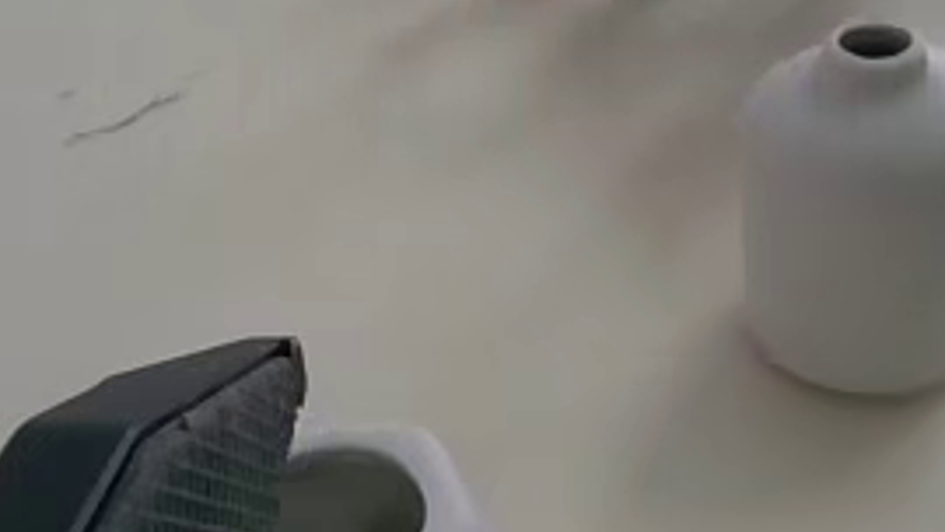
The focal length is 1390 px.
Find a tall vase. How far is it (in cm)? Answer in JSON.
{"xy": [876, 127], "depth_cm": 32.8}
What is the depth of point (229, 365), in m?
0.093
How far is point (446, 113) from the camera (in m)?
0.515
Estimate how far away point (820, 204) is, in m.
0.337
